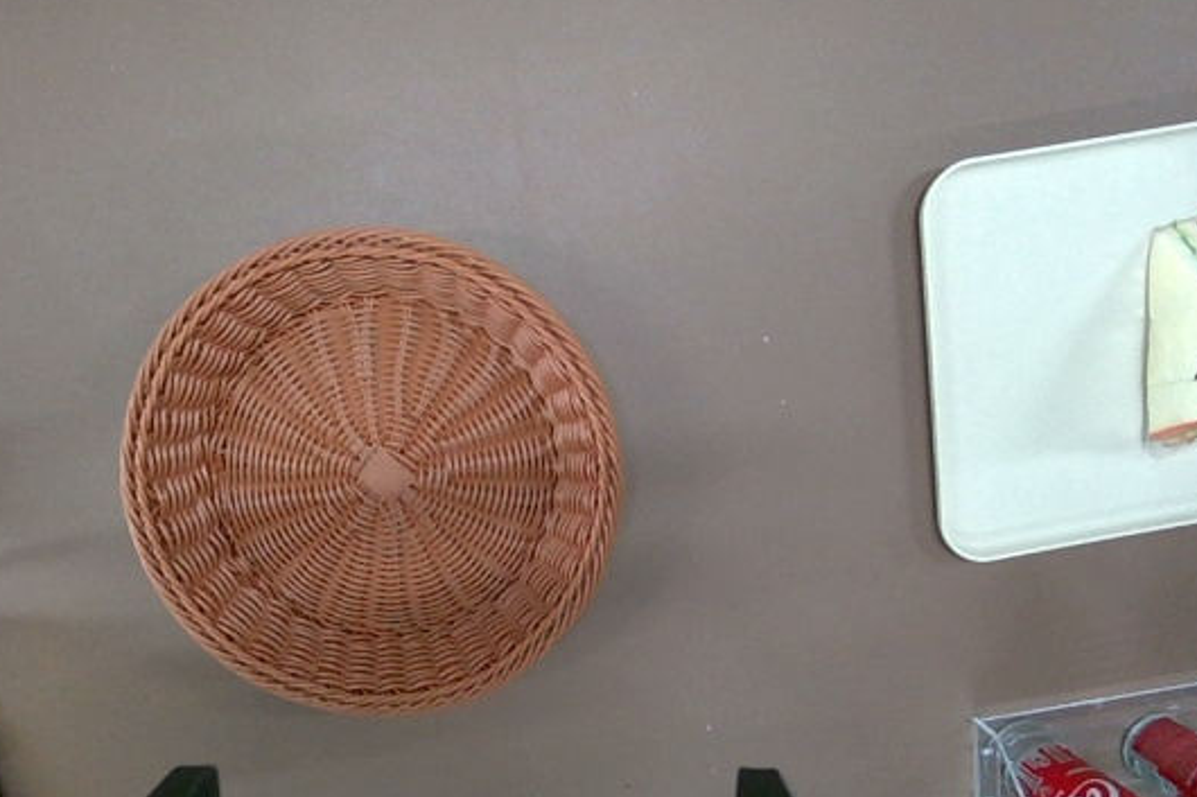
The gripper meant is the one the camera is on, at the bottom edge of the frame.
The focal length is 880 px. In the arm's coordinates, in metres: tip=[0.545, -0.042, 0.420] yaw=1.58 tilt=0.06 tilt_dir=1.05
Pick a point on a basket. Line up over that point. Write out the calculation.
Basket: at (371, 443)
Where the gripper would land: (495, 461)
Offset right in the image ~ -0.078 m
Offset up in the image ~ 0.013 m
Image right, in the arm's axes = (cos(yaw), sin(yaw)) = (cos(1.58), sin(1.58)) = (-0.009, 1.000)
Image up, in the arm's axes = (-sin(yaw), cos(yaw)) = (-1.000, -0.009)
Move = offset right * image right + offset up * image up = -0.078 * (-0.009, 1.000) + 0.013 * (-1.000, -0.009) = (-0.012, -0.078) m
Target = tip + move = (0.545, -0.042) + (-0.012, -0.078) = (0.533, -0.120) m
Distance to move = sqrt((-0.012)**2 + (-0.078)**2) = 0.079 m
Lined up to begin with (within 0.02 m)? 0.079 >= 0.02, so no
